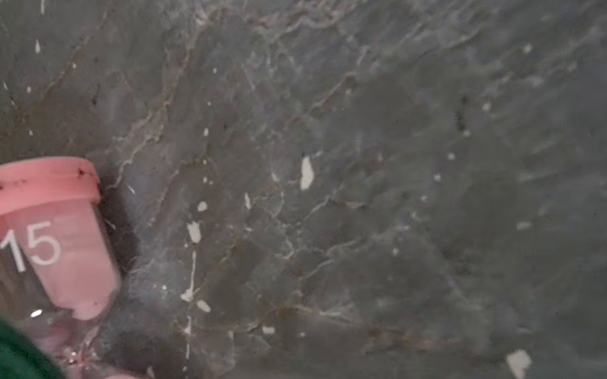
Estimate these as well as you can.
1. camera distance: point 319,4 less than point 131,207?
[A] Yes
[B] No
A
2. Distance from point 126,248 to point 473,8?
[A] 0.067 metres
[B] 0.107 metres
B
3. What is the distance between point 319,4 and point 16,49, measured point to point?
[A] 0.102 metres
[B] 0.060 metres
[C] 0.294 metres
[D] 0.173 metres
A
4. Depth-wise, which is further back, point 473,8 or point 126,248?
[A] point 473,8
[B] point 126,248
B
